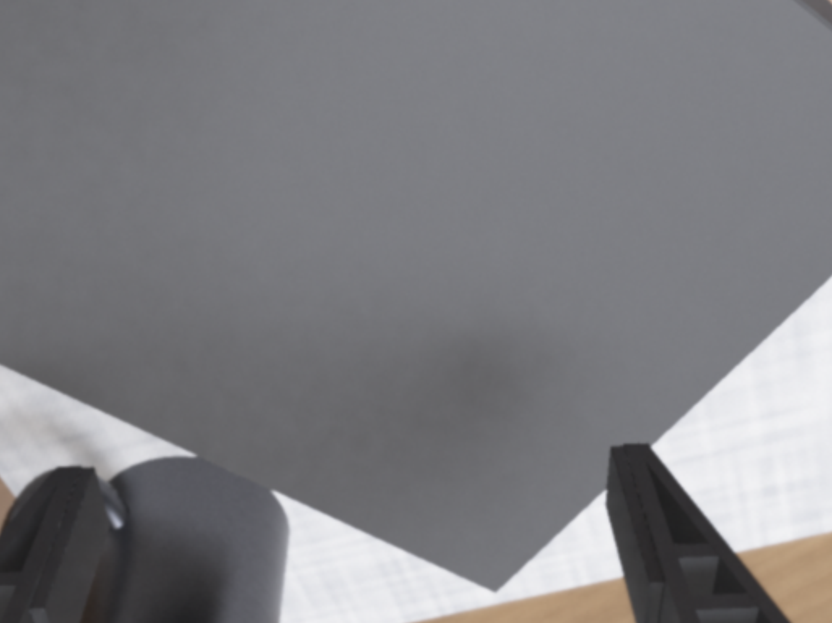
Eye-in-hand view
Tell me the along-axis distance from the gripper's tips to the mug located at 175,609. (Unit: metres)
0.075 metres.
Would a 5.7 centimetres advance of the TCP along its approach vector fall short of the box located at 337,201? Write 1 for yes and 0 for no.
0
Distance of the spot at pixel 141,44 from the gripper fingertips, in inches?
3.3 inches.
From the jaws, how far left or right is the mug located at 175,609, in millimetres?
Left 57 millimetres.
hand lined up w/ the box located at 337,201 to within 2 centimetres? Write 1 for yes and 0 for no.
0
